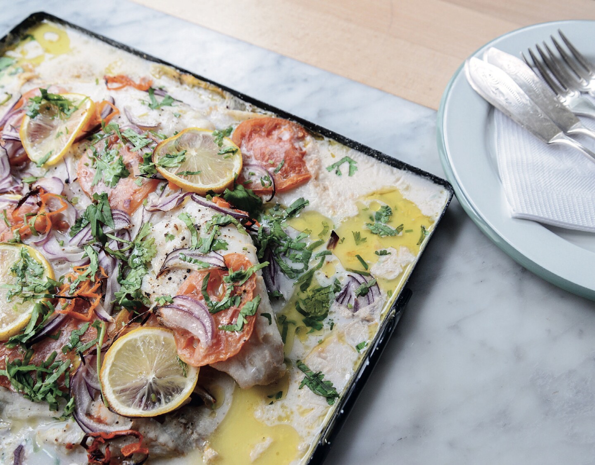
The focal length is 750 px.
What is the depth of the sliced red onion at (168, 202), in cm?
47.7
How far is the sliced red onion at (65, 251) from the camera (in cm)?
48.1
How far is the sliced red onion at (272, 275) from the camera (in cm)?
47.0
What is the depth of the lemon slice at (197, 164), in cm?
49.0
